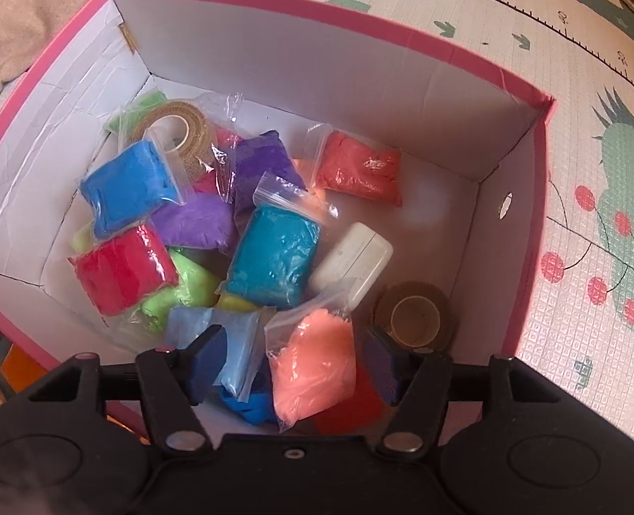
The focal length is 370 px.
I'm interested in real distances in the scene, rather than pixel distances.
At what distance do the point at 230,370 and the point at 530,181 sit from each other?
16.8 centimetres

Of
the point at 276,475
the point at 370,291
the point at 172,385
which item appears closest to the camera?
the point at 276,475

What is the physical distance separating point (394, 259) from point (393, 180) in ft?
0.166

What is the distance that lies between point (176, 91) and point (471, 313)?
26.4cm

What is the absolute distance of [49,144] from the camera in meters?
0.193

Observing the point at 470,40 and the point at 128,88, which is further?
the point at 470,40

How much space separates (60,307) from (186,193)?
0.420 feet

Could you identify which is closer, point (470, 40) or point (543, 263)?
point (543, 263)

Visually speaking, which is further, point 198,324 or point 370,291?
point 370,291

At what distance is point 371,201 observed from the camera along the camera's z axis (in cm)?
23.3

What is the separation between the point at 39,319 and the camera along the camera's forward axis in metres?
0.153

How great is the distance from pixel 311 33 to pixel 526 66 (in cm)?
24.4

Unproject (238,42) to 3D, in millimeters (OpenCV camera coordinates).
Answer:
(-46, -132, 193)

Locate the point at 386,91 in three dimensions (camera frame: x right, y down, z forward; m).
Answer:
(0.041, -0.095, 0.193)

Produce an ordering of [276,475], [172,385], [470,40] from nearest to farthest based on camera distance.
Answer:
1. [276,475]
2. [172,385]
3. [470,40]

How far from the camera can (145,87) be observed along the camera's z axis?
0.847ft

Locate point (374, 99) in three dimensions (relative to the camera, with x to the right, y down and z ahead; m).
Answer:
(0.035, -0.094, 0.203)

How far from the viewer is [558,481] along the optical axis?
41mm

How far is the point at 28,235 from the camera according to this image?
0.200 meters

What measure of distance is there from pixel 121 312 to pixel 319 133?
16.4cm

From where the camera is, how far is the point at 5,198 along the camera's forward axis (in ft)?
0.548

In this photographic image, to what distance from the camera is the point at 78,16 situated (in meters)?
0.156

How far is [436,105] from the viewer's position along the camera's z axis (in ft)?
0.616
